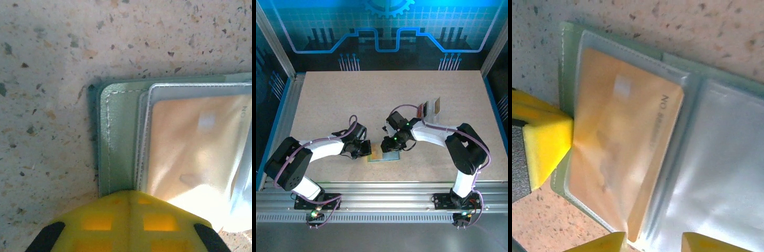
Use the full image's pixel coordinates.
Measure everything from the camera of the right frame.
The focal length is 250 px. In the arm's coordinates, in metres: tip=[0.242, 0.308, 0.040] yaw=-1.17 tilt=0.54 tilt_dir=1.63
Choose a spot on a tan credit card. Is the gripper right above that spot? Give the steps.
Tan credit card: at (619, 138)
Going straight down, the gripper lands at: (675, 219)
Error right in the image: about -0.030 m
Error up in the image: about 0.034 m
Image right, in the arm's axes = (cos(yaw), sin(yaw)) = (cos(-1.17), sin(-1.17)) = (0.390, -0.921)
Image up, in the arm's axes = (-sin(yaw), cos(yaw)) = (0.921, 0.390)
Move = error right * image right + error up * image up = -0.030 * (0.390, -0.921) + 0.034 * (0.921, 0.390) = (0.020, 0.041) m
Goal = tip + move = (0.242, 0.308) + (0.020, 0.041) = (0.262, 0.349) m
Distance to move = sqrt(0.020^2 + 0.041^2) = 0.046 m
Lined up (within 0.02 m)? 0.046 >= 0.02, so no
